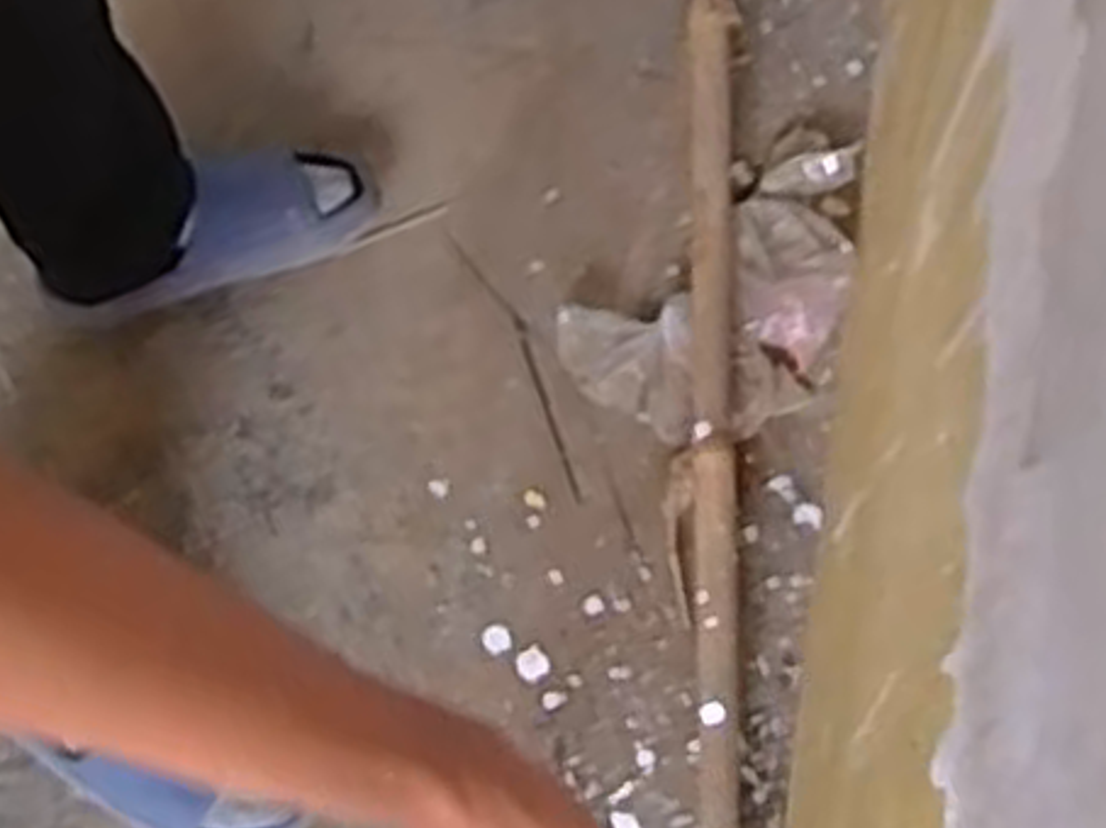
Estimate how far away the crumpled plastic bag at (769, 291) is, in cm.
135.7
